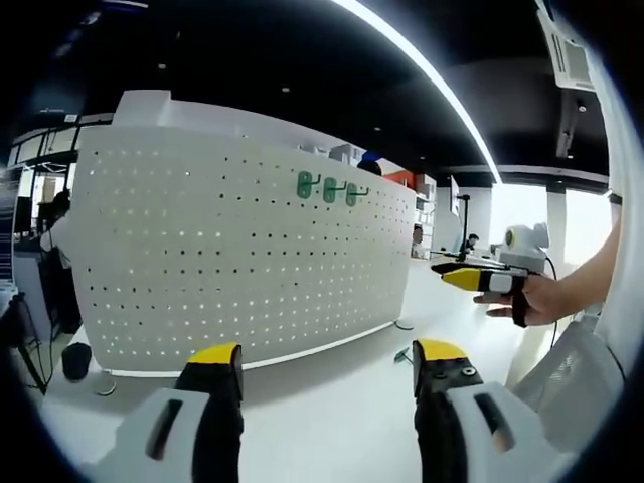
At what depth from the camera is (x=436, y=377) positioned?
0.068 meters

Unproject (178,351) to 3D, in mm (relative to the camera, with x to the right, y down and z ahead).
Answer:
(-222, 160, 237)

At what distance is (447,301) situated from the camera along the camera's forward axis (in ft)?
2.451

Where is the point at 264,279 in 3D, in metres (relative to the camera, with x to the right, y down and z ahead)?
(-0.093, 0.051, 0.314)

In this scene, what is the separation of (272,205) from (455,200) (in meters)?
2.152

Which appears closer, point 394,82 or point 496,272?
point 496,272

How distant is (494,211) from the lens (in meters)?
3.944

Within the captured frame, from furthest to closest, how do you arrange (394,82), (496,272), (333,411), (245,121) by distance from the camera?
(245,121)
(394,82)
(333,411)
(496,272)

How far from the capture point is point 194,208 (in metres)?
0.239

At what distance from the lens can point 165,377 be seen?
0.217 metres

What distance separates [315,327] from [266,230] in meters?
0.208

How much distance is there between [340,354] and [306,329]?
95 millimetres

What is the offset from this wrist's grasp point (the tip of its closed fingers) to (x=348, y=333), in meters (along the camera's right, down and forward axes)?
(0.055, 0.145, 0.323)

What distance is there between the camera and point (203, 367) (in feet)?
0.226

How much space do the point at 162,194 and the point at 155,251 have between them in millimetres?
73

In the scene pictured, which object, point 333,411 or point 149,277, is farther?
point 333,411

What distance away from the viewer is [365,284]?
0.454 metres

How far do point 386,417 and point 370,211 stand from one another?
0.379 m

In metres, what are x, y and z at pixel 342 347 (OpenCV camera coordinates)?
(0.038, 0.219, 0.423)

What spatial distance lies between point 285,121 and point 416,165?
3.036m

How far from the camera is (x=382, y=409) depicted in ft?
0.784

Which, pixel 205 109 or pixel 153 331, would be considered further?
pixel 205 109

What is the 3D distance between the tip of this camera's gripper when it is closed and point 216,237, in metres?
0.209

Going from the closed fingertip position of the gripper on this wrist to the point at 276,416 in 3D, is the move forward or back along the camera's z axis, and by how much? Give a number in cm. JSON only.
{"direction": "forward", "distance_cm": 9.0}

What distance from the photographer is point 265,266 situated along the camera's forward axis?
0.313 meters

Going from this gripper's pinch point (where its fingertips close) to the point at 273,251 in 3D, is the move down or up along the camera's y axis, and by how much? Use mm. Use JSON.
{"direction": "up", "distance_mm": 43}

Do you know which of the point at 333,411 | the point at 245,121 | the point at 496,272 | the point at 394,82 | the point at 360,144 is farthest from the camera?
the point at 360,144
